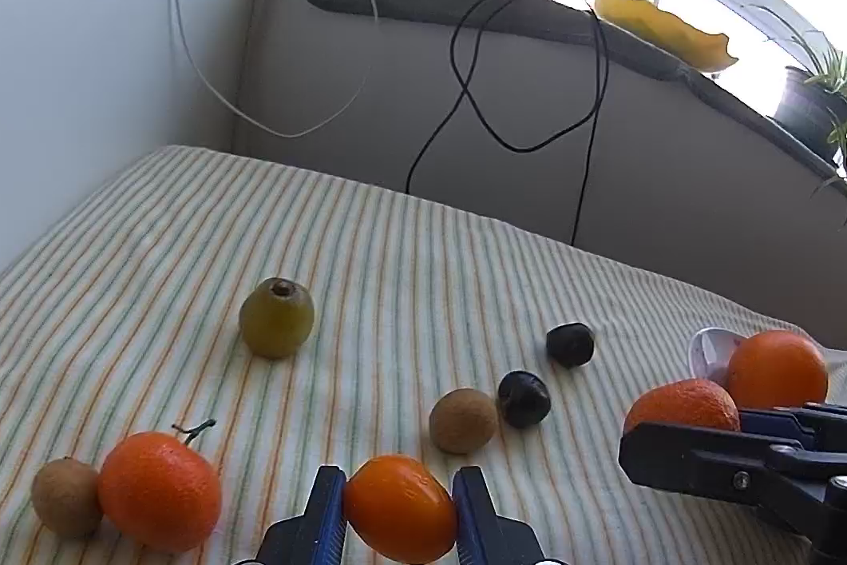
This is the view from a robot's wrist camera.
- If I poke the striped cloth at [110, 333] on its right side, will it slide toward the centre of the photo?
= no
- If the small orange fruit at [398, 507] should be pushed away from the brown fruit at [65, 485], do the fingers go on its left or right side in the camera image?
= left
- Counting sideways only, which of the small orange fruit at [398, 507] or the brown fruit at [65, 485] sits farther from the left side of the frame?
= the small orange fruit
